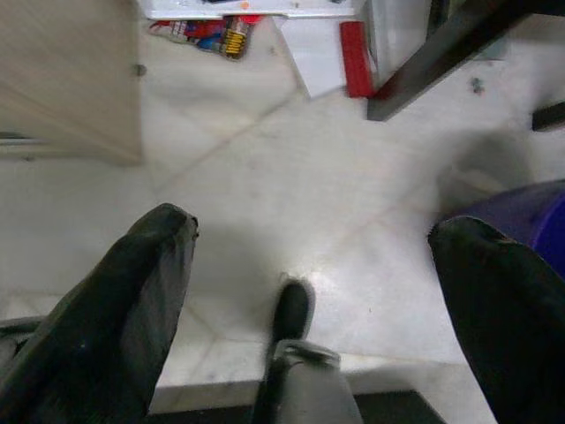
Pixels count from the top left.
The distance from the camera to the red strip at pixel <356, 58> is 26.5 in.
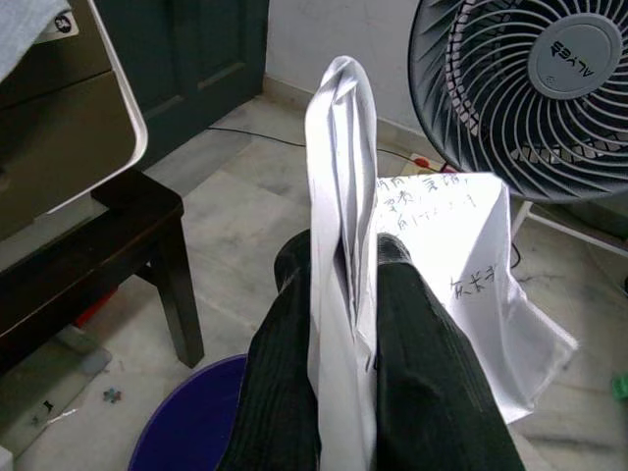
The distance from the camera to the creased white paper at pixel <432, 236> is 4.9 in.
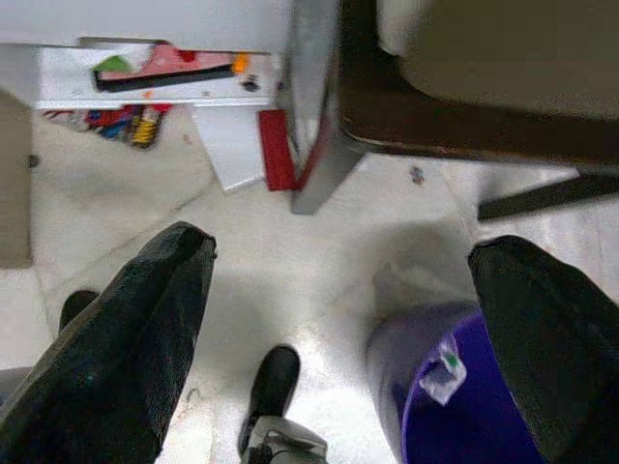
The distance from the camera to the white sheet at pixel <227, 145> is 26.7 in.
